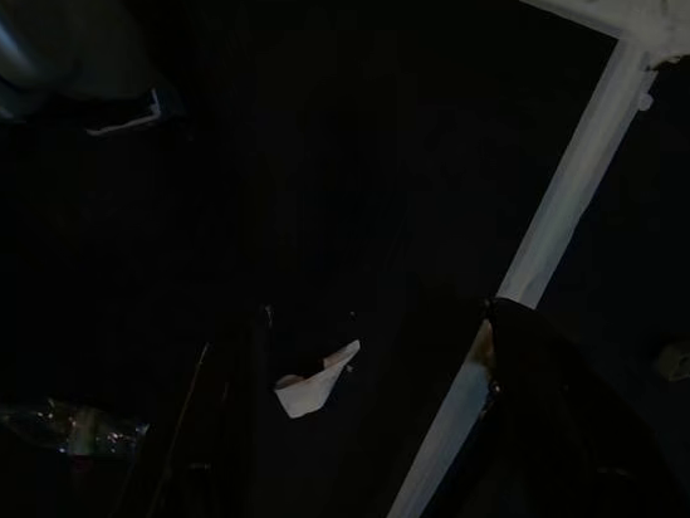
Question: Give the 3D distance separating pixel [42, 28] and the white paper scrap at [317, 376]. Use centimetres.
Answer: 46.5 cm

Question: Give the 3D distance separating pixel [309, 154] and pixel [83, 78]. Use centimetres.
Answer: 24.7 cm

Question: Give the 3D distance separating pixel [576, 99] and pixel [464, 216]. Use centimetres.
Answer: 15.9 cm

